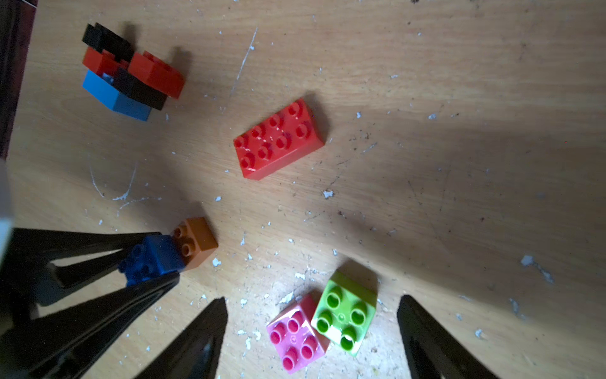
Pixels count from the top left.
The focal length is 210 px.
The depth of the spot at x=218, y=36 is 20.5 cm.
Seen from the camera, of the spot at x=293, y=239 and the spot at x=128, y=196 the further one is the spot at x=128, y=196.
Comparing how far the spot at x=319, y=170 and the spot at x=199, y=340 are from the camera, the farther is the spot at x=319, y=170.
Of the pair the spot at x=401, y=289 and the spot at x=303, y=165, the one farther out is the spot at x=303, y=165.
